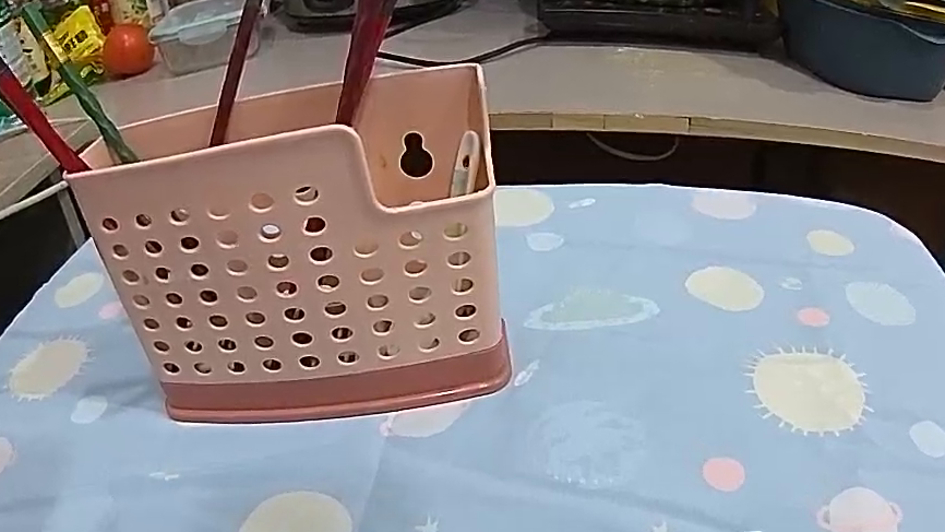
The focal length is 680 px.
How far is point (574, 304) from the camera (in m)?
0.38
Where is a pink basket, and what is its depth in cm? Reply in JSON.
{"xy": [301, 270], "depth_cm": 28.3}
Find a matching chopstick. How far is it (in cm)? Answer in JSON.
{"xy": [240, 52], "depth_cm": 27.9}
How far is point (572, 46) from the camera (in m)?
0.68
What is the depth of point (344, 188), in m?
0.26
